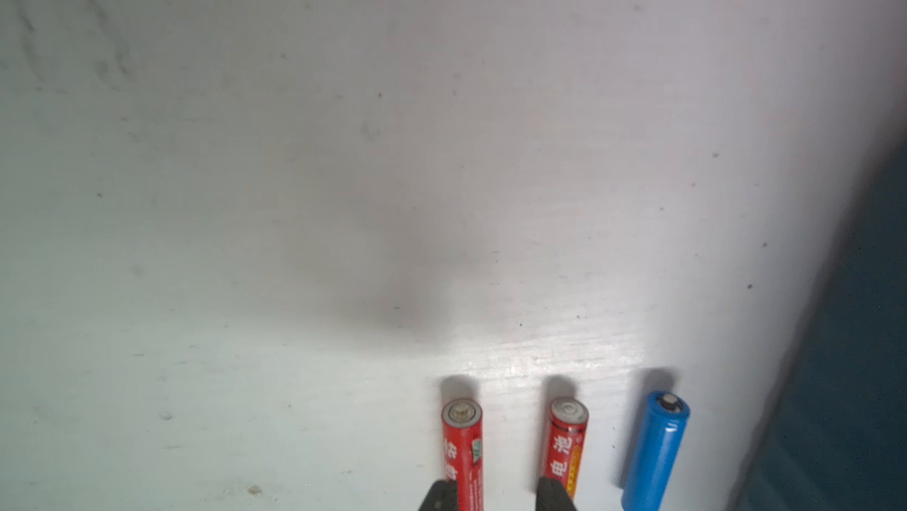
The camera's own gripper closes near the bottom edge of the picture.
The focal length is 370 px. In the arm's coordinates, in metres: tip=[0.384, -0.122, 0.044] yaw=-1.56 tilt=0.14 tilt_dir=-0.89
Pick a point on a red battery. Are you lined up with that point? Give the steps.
Red battery: at (463, 465)
Where the gripper would land: (490, 406)
Gap right in the picture ≈ -0.010 m
Gap up in the picture ≈ -0.011 m
Picture right, in the arm's axes = (cos(yaw), sin(yaw)) = (cos(-1.56), sin(-1.56)) = (0.011, -1.000)
Picture up, in the arm's axes = (-sin(yaw), cos(yaw)) = (1.000, 0.011)
Move = gap right × picture right + gap up × picture up = -0.010 × (0.011, -1.000) + (-0.011) × (1.000, 0.011) = (-0.011, 0.010) m
Target = tip + move = (0.384, -0.122) + (-0.011, 0.010) = (0.373, -0.112) m
Distance to move = √((-0.011)² + 0.010²) = 0.015 m
Lined up (within 0.02 m)? 0.015 < 0.02, so yes
